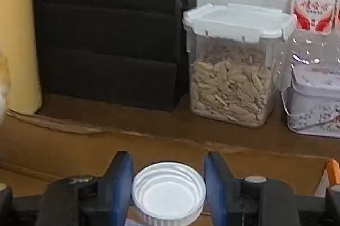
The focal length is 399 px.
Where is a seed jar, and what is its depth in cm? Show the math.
Pixel: (236, 64)
Edge pixels: (189, 58), (280, 70)
Apparent size = √((280 - 189)² + (70 - 58)²) = 92 px
Actual size ≈ 10.8 cm
Depth = focal length × actual size / apparent size = 399 × 10.8 / 92 = 46.8 cm
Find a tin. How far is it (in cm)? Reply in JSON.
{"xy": [332, 104], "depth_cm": 43.5}
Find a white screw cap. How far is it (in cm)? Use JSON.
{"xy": [168, 194], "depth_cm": 12.3}
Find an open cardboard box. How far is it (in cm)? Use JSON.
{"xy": [328, 172], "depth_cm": 26.5}
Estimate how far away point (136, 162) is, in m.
0.318
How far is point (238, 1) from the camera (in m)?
0.563
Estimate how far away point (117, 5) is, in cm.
49.2
